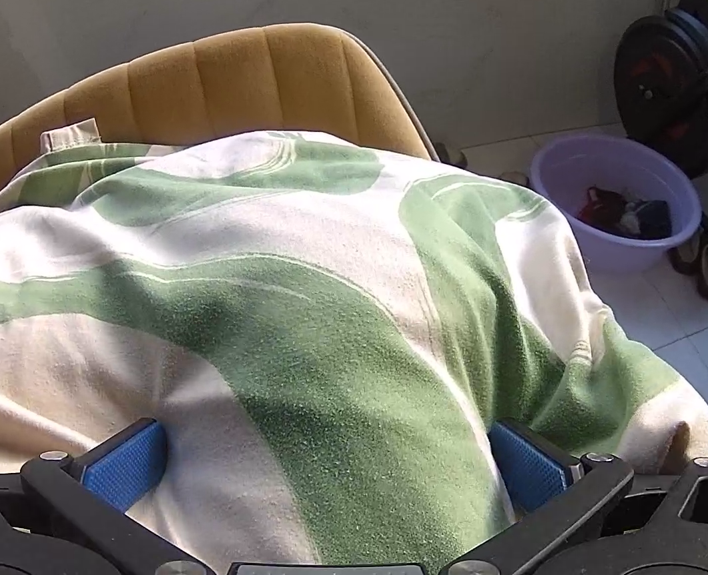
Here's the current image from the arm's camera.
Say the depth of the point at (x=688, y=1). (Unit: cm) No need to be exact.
approximately 87 cm

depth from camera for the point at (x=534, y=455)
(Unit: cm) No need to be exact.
approximately 11 cm

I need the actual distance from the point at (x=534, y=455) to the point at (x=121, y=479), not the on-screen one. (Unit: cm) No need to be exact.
approximately 9 cm

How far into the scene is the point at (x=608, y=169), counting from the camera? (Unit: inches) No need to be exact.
approximately 49 in

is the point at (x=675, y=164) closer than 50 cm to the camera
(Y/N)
N

